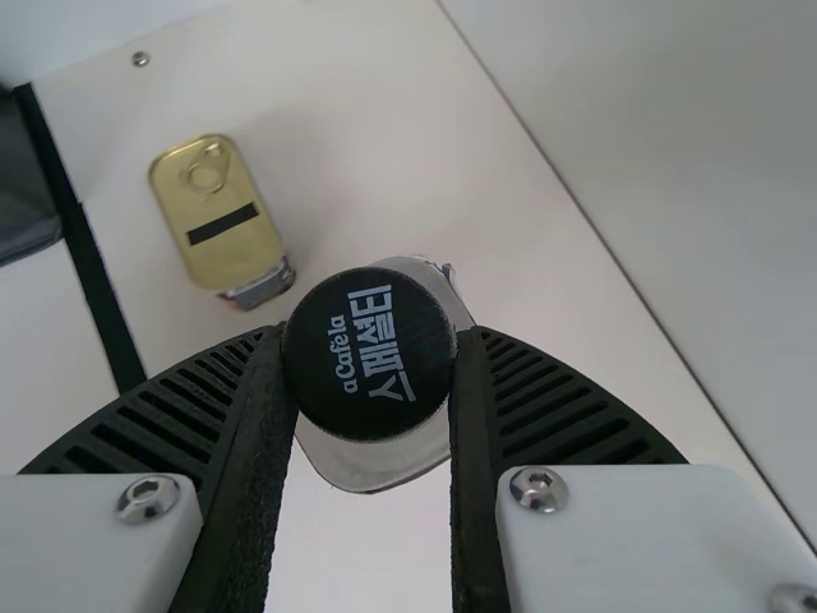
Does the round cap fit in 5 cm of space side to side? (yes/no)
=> Yes
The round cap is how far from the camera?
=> 10.7 cm
